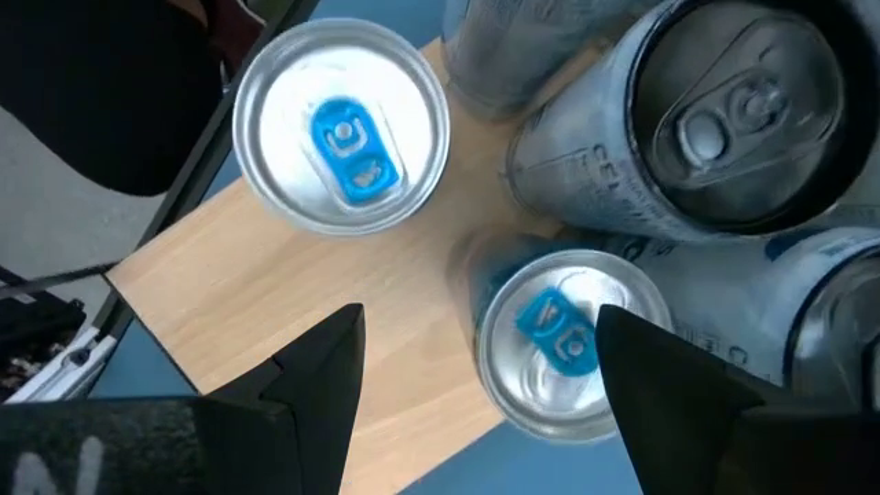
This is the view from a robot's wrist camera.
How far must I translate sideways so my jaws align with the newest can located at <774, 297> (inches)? Right 2.5 inches.
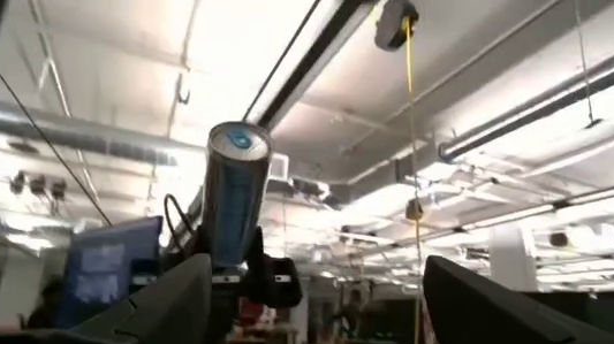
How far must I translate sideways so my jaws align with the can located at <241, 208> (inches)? Left 2.2 inches.
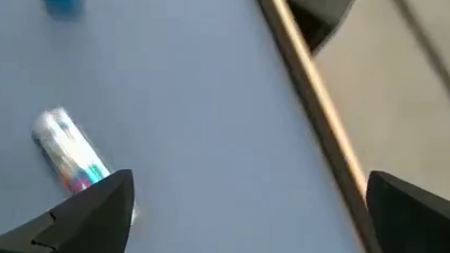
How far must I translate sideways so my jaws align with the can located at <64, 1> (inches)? Left 8.3 inches.
